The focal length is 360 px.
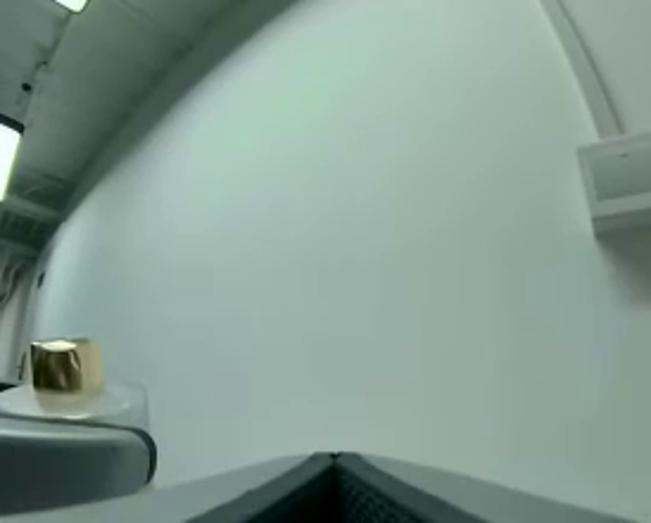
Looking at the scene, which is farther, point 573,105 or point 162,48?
point 162,48

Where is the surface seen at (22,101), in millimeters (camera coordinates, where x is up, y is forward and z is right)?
(985, 1718, -1853)

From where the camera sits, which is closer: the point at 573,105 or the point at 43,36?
the point at 573,105

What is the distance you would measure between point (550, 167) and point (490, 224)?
9.6cm

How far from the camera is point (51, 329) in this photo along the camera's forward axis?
1818mm

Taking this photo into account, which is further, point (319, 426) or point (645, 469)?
point (319, 426)

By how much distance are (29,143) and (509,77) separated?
2.97 meters

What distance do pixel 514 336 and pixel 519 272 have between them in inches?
2.73

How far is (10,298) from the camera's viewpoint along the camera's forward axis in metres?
3.84

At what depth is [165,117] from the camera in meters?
1.40

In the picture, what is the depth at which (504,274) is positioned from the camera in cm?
36.6

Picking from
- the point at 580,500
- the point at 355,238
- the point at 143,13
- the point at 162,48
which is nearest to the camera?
the point at 580,500

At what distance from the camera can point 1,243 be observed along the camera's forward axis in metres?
2.97

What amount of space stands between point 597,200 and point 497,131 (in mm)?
177

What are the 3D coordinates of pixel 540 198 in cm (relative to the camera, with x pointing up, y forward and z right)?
(7.1, 36.3, 24.0)

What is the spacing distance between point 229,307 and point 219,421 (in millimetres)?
213

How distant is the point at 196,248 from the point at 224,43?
898mm

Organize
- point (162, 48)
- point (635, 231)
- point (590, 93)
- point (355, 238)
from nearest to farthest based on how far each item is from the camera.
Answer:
point (635, 231)
point (590, 93)
point (355, 238)
point (162, 48)

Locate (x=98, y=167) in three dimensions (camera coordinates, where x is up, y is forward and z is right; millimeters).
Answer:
(611, 2077, -1471)

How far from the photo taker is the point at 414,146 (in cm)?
50.2

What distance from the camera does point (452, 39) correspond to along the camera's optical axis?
0.51 metres

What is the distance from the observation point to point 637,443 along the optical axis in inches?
9.22

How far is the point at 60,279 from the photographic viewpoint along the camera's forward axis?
1941 mm
